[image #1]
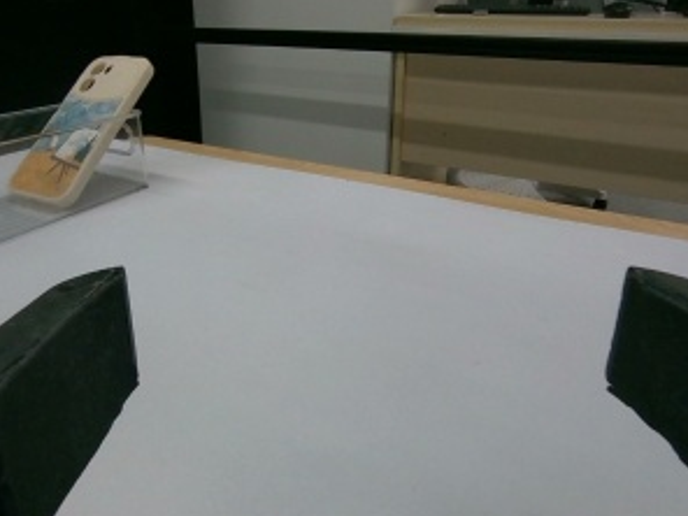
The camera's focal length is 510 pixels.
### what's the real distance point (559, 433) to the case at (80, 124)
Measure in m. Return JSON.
{"answer_m": 0.450}

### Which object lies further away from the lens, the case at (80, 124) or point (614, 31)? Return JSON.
{"answer": "point (614, 31)"}

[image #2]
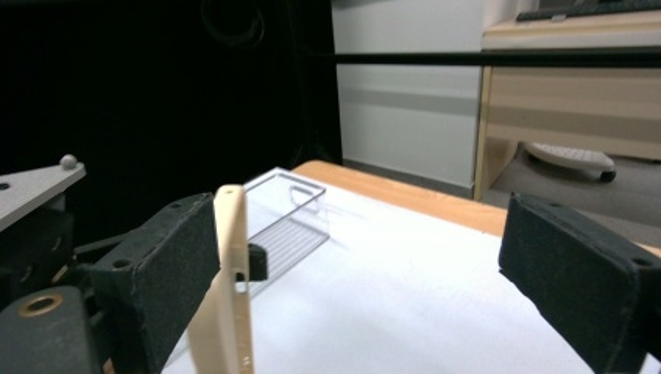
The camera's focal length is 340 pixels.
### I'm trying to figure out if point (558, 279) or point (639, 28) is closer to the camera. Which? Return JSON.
{"answer": "point (558, 279)"}

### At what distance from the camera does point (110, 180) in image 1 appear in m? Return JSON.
{"answer_m": 0.467}

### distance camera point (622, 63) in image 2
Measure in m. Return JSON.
{"answer_m": 0.811}

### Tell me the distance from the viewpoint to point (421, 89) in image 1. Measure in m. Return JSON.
{"answer_m": 1.491}

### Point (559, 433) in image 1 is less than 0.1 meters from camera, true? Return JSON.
{"answer": false}

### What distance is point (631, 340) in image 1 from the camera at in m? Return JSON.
{"answer_m": 0.092}

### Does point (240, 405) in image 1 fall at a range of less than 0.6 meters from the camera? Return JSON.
{"answer": true}

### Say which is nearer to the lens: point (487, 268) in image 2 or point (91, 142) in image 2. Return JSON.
{"answer": "point (487, 268) in image 2"}

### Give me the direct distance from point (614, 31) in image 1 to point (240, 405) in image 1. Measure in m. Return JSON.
{"answer_m": 1.327}

